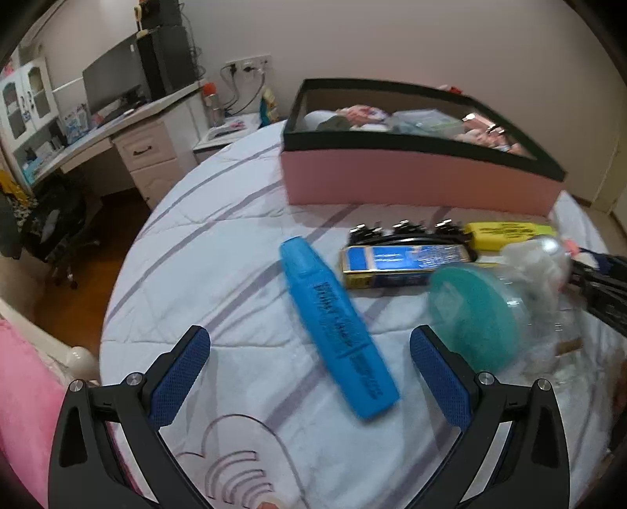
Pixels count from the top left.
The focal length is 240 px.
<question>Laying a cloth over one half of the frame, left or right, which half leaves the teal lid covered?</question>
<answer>Right</answer>
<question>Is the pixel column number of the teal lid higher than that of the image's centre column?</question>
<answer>Yes</answer>
